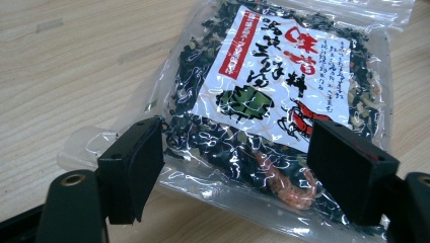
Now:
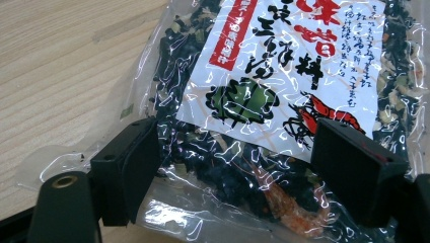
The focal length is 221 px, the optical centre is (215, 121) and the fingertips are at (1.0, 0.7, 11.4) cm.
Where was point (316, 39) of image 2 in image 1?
[301, 62]
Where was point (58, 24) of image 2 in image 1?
[91, 48]
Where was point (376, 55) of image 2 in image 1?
[346, 76]
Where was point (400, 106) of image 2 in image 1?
[365, 114]
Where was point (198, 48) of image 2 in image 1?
[210, 61]
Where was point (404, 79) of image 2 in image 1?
[367, 94]
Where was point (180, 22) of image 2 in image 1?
[195, 42]
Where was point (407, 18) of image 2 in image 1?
[366, 53]
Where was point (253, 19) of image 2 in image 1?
[252, 44]
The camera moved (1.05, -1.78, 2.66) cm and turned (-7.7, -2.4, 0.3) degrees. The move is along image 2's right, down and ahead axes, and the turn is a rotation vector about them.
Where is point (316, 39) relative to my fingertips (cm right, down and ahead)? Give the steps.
In image 1: (301, 62)
Lens distortion: small
With the camera's turn undone = (301, 62) rotated by (7.7, 2.4, -0.3) degrees = (316, 27)
Shift in y = 27 - 39 = -12 px
Pixels from centre = 27 - 121 = -94 px
Depth = (focal length * move down - pixels from centre * move ahead) / shift = (221 * (-1.78) - (-94) * 2.66) / (-12) = (-393.38 - (-250.04)) / (-12) = -143.34 / (-12) = 11.9 cm
Right of the camera = (x - centre x) * depth / focal length = (316 - 215) * 11.9 / 221 = 5.4 cm
Down from the camera = (y - centre y) * depth / focal length = (39 - 121) * 11.9 / 221 = -4.4 cm
From the fingertips = (right, down, depth) - fingertips = (5.4, -4.4, 11.9) - (1.0, 0.7, 11.4) = (4.4, -5.1, 0.5) cm
Would the fingertips close on that exact spot? no
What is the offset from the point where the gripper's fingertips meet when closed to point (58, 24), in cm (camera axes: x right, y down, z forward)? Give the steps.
In image 1: (91, 48)
Lens distortion: small
With the camera's turn undone = (91, 48) rotated by (7.7, 2.4, -0.3) degrees = (96, 16)
Shift in x = 96 - 58 = 38 px
Pixels from centre = 96 - 215 = -119 px
Depth = (focal length * move right - pixels from centre * move ahead) / shift = (221 * 1.05 - (-119) * 2.66) / 38 = (232.05 - (-316.54)) / 38 = 548.59 / 38 = 14.4 cm
Right of the camera ≈ -10.4 cm
Down from the camera ≈ -6.4 cm
From the fingertips = (right, down, depth) - fingertips = (-10.4, -6.4, 14.4) - (1.0, 0.7, 11.4) = (-11.4, -7.1, 3.0) cm
Would the fingertips close on that exact spot? no
